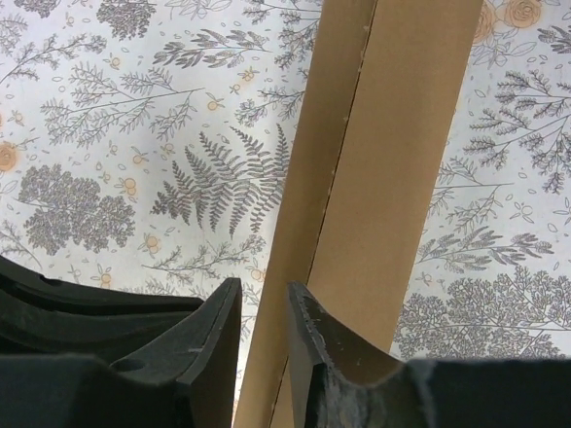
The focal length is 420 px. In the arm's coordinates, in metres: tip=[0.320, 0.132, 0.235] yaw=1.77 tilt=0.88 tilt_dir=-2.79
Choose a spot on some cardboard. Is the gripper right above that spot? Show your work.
Cardboard: pixel (388, 67)
Spot straight below the gripper: (310, 255)
Offset right in the image ≈ 0.044 m
Offset up in the image ≈ 0.079 m
Image right, in the arm's axes = (cos(yaw), sin(yaw)) = (cos(1.77), sin(1.77)) = (-0.198, 0.980)
Image up, in the arm's axes = (-sin(yaw), cos(yaw)) = (-0.980, -0.198)
Move = offset right × image right + offset up × image up = 0.044 × (-0.198, 0.980) + 0.079 × (-0.980, -0.198) = (-0.086, 0.027) m
New position = tip + move = (0.320, 0.132) + (-0.086, 0.027) = (0.234, 0.159) m
Distance to move = √((-0.086)² + 0.027²) = 0.090 m
Lined up (within 0.02 m)? 0.090 ≥ 0.02, so no
